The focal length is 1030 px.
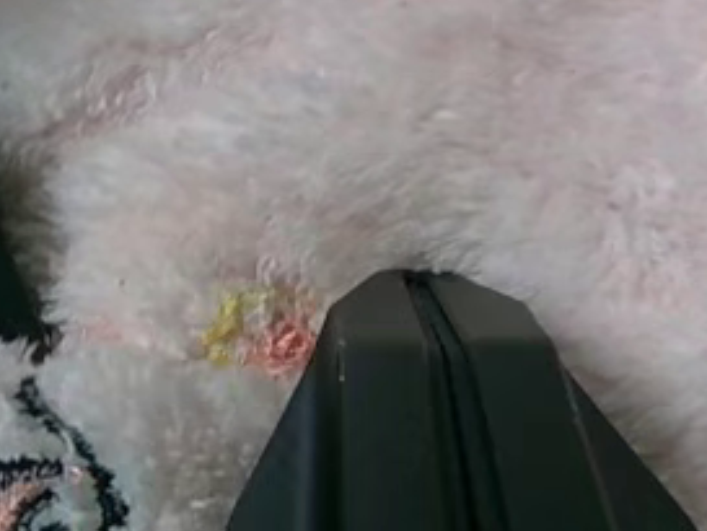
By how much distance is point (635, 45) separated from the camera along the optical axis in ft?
0.34

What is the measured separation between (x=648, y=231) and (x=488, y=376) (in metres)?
0.03

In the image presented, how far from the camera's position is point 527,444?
0.07 m

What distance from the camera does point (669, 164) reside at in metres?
0.10

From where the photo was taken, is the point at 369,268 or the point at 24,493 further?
the point at 369,268

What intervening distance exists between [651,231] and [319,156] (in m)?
0.03

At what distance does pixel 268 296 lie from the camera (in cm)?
9.7

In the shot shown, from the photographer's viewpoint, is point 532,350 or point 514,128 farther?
point 514,128

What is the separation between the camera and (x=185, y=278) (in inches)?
3.87

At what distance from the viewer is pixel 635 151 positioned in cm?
9.9

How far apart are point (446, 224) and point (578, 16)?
2.7 cm

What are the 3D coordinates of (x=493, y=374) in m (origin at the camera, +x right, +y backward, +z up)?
(0.010, -0.075, -0.008)

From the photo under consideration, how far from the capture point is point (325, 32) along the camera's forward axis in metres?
0.11

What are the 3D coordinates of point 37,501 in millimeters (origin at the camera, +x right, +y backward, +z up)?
(-24, -76, -18)

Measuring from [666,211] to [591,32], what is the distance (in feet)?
0.07

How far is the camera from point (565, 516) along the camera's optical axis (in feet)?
0.21

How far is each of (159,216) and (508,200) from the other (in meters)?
0.04

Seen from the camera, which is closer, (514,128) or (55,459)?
(55,459)

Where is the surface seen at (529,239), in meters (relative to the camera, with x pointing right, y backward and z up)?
(0.017, -0.098, 0.003)

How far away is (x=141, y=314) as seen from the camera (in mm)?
97
